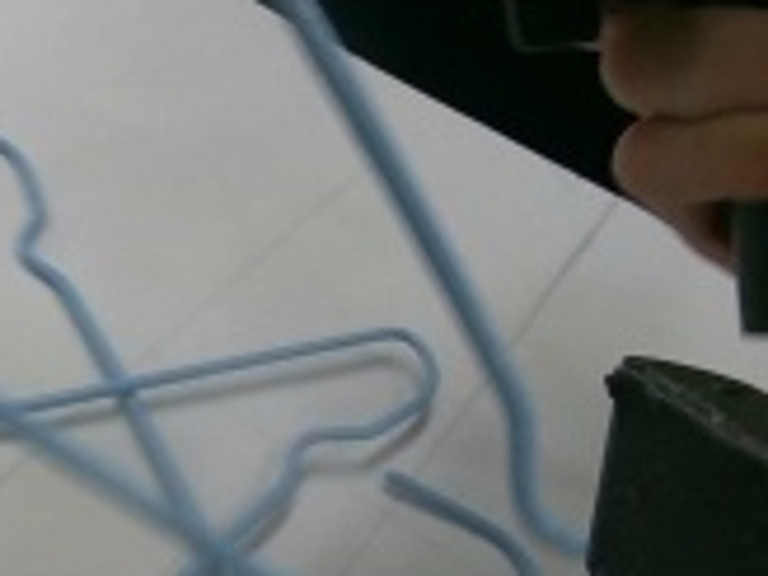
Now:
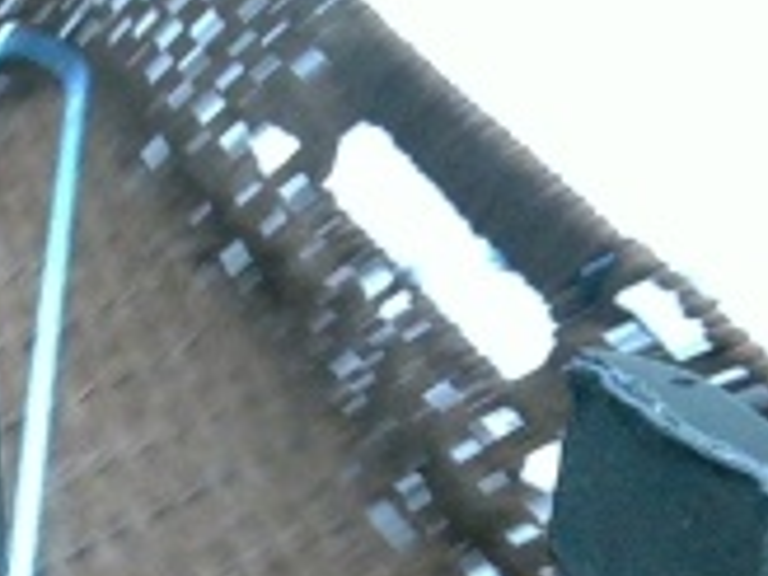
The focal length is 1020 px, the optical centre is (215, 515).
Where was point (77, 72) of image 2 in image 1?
out of view
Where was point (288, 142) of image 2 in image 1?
out of view
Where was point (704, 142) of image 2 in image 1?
out of view
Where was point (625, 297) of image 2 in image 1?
out of view
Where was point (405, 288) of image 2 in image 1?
out of view
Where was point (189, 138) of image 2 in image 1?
out of view
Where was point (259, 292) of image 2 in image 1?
out of view
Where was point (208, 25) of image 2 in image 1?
out of view
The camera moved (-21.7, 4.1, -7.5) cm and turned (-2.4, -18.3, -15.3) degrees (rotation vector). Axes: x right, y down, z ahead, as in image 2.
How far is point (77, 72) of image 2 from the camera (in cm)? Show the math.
In image 1: out of view, so can't triangulate
Depth ≈ 35.2 cm
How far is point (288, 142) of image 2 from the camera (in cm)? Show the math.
In image 1: out of view, so can't triangulate
Depth ≈ 27.0 cm
